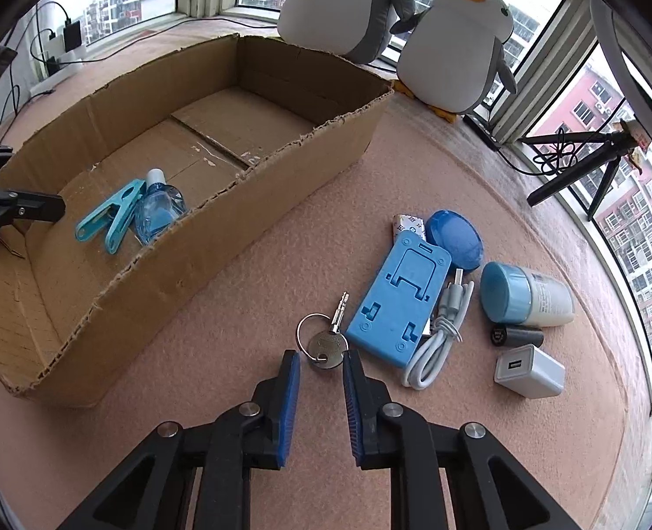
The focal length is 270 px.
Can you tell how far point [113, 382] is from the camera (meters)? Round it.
approx. 0.09 m
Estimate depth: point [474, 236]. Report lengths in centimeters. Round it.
approx. 18 cm
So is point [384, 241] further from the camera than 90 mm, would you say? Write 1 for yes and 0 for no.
1
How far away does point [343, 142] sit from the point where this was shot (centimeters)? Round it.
approx. 14 cm
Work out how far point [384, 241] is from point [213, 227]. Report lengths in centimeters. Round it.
approx. 11 cm
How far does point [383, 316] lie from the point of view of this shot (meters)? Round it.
approx. 0.14 m
